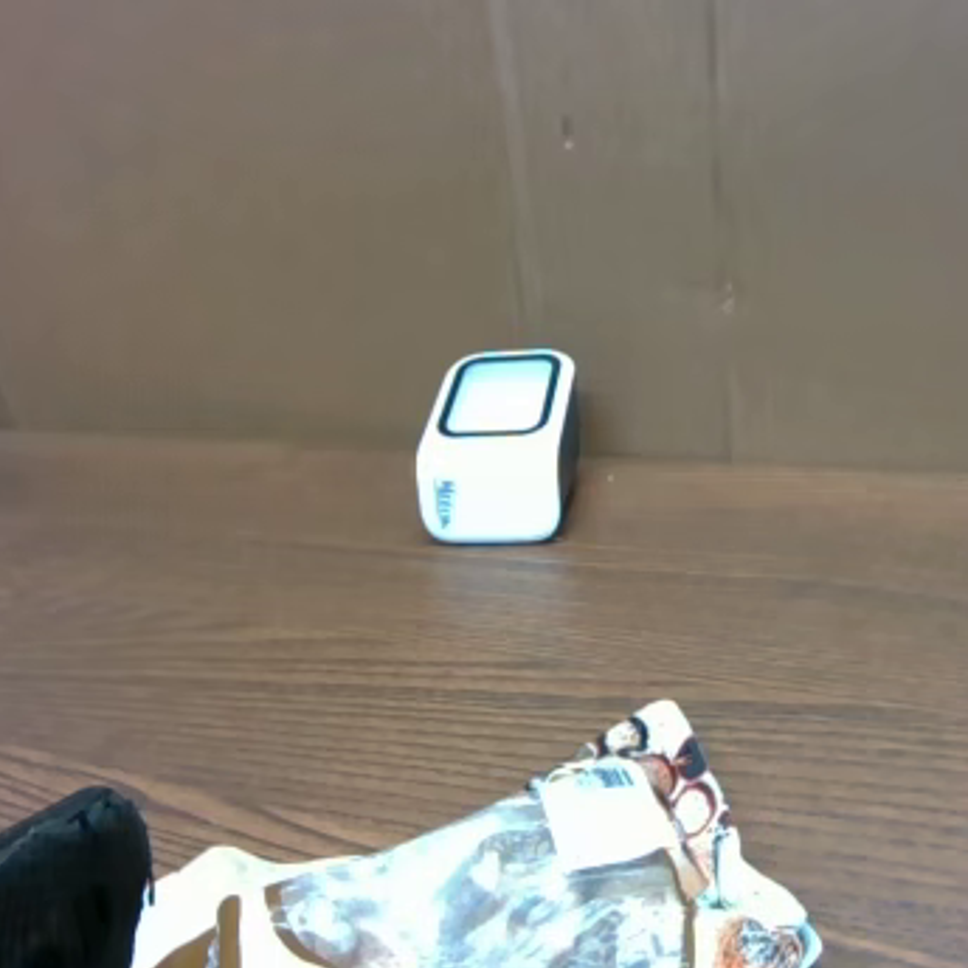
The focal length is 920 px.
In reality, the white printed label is 38 millimetres wide.
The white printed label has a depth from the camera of 309 millimetres.
